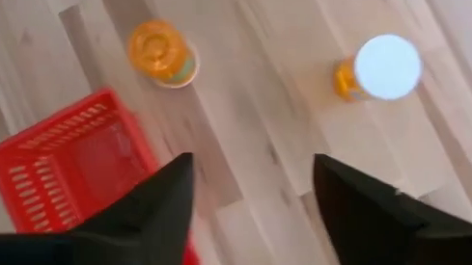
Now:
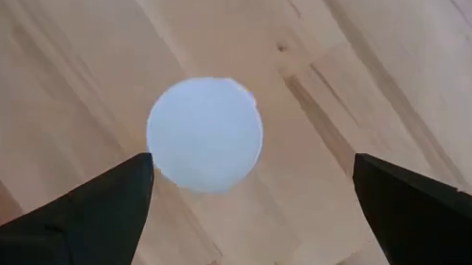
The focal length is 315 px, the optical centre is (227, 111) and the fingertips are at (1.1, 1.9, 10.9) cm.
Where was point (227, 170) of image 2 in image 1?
[400, 87]
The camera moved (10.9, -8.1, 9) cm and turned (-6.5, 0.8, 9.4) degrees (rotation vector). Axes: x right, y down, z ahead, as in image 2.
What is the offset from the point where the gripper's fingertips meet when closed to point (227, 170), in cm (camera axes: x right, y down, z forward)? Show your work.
In image 1: (400, 87)
Lens distortion: small
With the camera's turn undone = (400, 87) rotated by (6.5, -0.8, -9.4) degrees = (389, 23)
Parallax in x = 389 - 227 = 162 px
Pixels from centre = 389 - 227 = 162 px
Depth = (focal length × move right - pixels from centre × move ahead) / parallax = (315 × 10.9 - 162 × 9) / 162 = (3433.5 - 1458) / 162 = 1975.5 / 162 = 12.2 cm
Right of the camera = (x - centre x) × depth / focal length = (227 - 227) × 12.2 / 315 = 0.0 cm
Down from the camera = (y - centre y) × depth / focal length = (170 - 111) × 12.2 / 315 = 2.3 cm
From the fingertips = (right, down, depth) - fingertips = (0.0, 2.3, 12.2) - (1.1, 1.9, 10.9) = (-1.1, 0.4, 1.3) cm
Between the fingers? maybe
